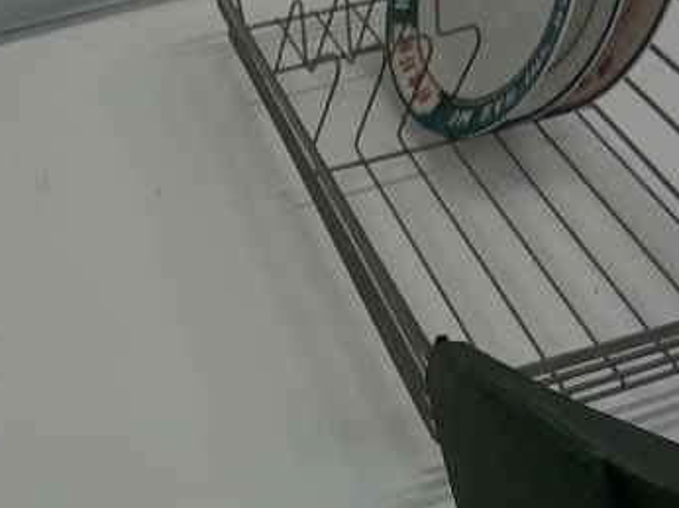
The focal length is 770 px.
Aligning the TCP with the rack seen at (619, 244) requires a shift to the right.
